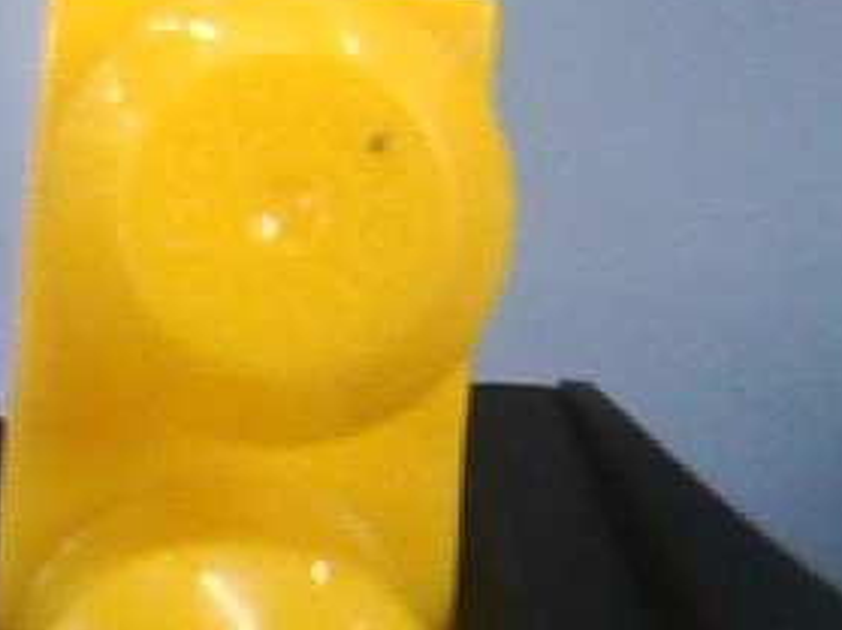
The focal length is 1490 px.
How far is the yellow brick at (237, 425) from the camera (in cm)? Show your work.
Actual size ≈ 3.1 cm
Edges: (12, 412), (461, 438)
Size in the image = √((461 − 12)² + (438 − 412)²) = 450 px
Depth = focal length × actual size ÷ size in the image = 1490 × 3.1 ÷ 450 = 10.3 cm
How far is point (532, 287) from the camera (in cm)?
113.3
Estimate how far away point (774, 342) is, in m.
1.13
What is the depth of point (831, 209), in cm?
117.6
